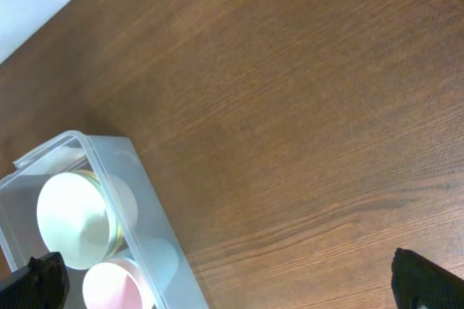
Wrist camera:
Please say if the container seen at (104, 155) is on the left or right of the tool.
left
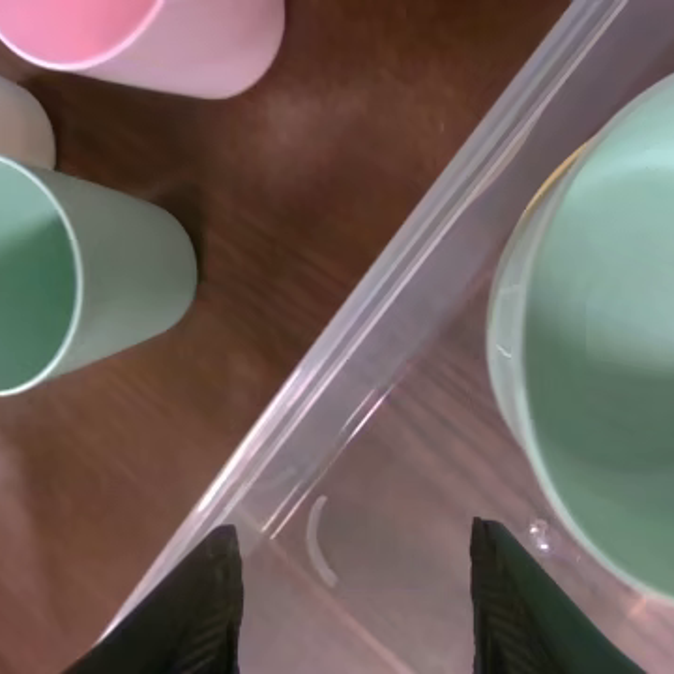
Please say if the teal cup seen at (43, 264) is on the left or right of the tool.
left
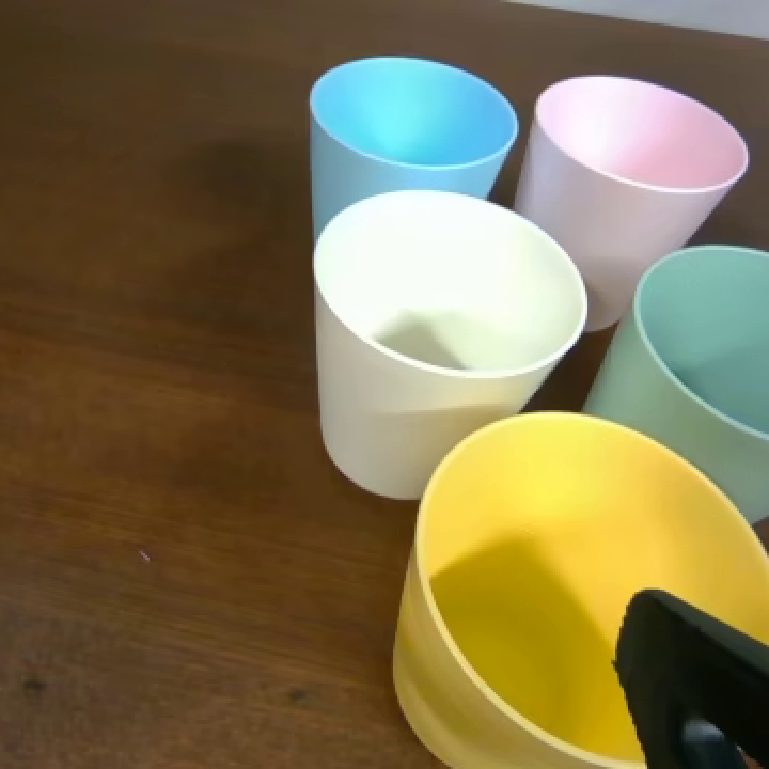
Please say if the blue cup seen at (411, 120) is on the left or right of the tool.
right
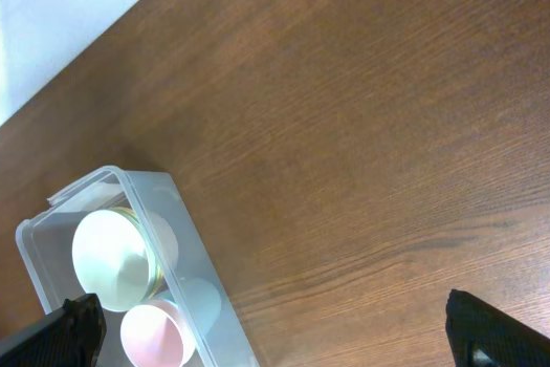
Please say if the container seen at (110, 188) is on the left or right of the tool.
left
